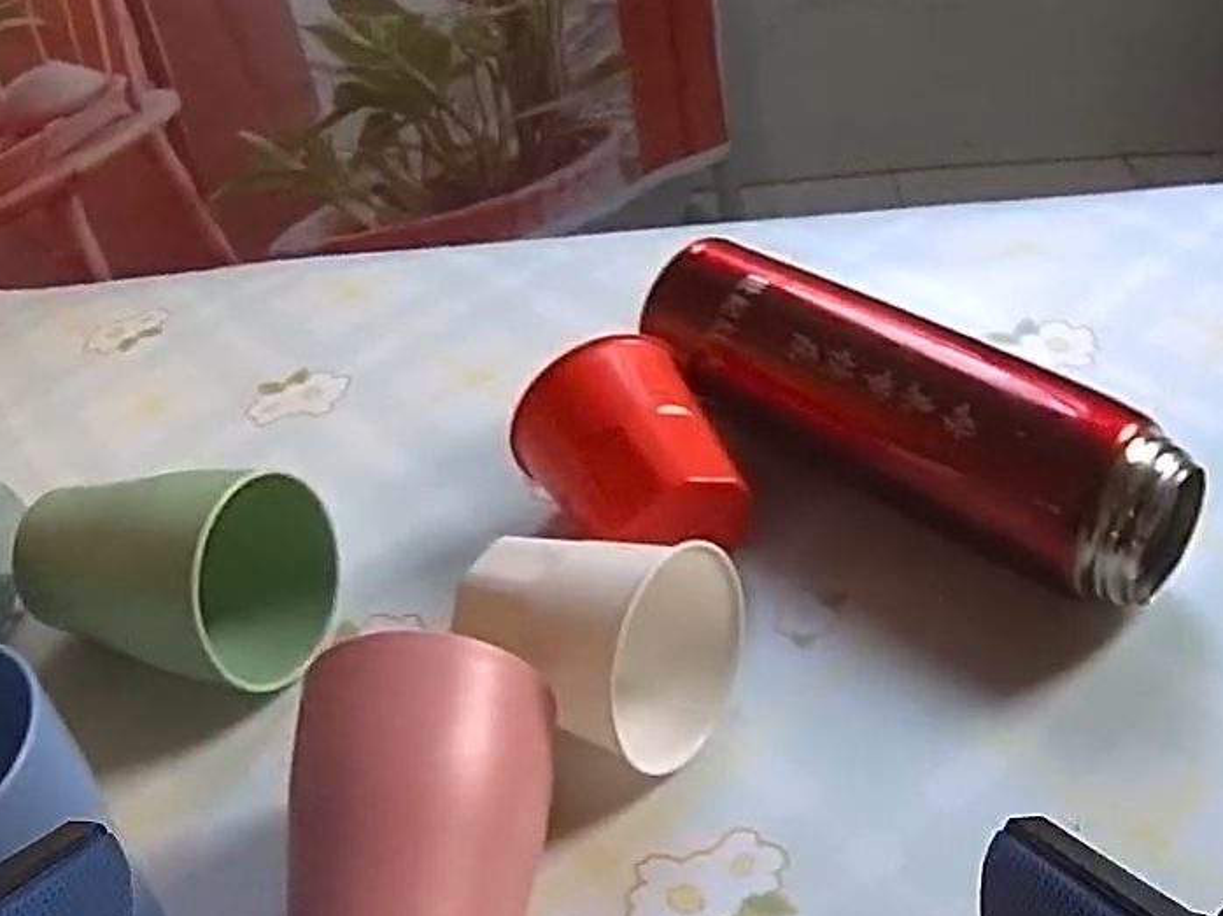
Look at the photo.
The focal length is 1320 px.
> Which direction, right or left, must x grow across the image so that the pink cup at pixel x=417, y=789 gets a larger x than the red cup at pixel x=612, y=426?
Left
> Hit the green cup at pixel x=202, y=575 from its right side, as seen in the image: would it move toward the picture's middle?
No
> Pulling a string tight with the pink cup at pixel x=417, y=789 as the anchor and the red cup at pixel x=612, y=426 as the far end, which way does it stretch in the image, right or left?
Right
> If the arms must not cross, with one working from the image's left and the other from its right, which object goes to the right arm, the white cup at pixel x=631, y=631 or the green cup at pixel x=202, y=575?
The white cup
